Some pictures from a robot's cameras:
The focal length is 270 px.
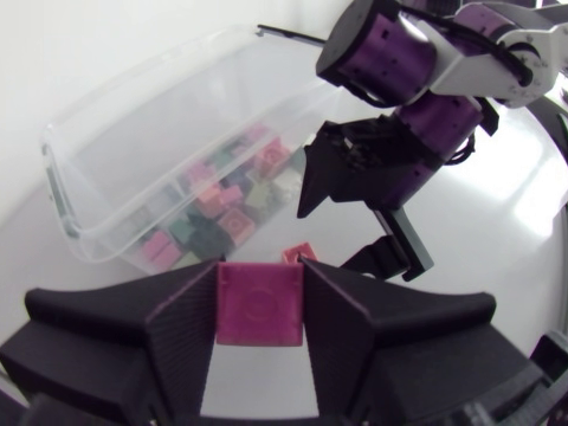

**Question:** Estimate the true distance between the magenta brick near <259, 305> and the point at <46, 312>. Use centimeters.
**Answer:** 7.0 cm.

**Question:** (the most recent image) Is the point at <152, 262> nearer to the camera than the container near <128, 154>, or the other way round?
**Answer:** The point at <152, 262>.

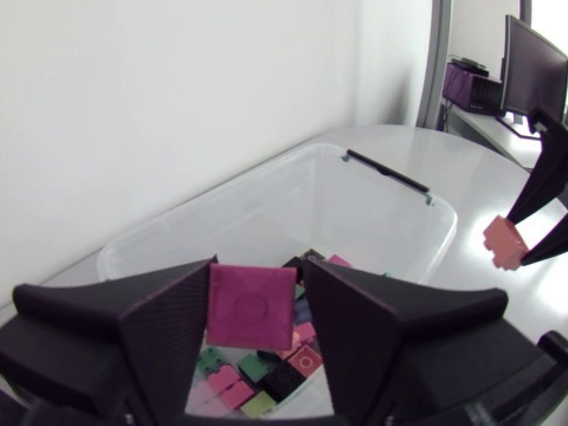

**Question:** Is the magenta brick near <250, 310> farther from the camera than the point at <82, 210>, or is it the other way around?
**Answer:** The point at <82, 210>.

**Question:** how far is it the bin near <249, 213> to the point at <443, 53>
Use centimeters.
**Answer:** 85.5 cm.

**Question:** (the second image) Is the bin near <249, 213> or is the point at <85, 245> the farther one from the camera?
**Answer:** The point at <85, 245>.

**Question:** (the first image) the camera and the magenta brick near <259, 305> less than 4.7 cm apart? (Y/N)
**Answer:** N.

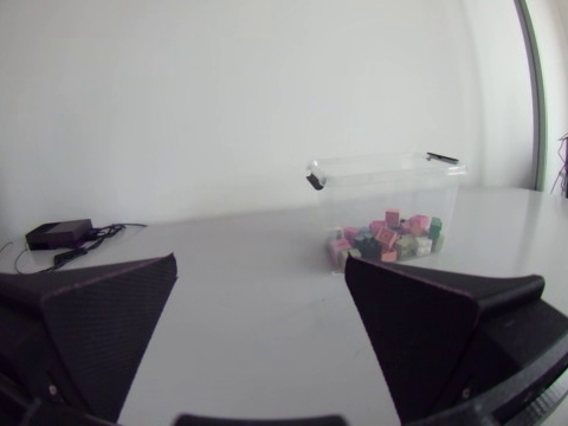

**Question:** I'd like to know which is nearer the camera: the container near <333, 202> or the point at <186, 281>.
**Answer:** The container near <333, 202>.

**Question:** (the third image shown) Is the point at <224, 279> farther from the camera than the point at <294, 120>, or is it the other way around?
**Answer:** The point at <294, 120>.

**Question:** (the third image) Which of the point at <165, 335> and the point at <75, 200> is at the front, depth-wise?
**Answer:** The point at <165, 335>.

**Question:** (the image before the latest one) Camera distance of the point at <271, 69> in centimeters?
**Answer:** 52.4 cm.

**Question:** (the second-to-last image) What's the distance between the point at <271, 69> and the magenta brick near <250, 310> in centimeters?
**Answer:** 55.5 cm.

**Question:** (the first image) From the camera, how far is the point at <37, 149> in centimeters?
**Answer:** 32.6 cm.

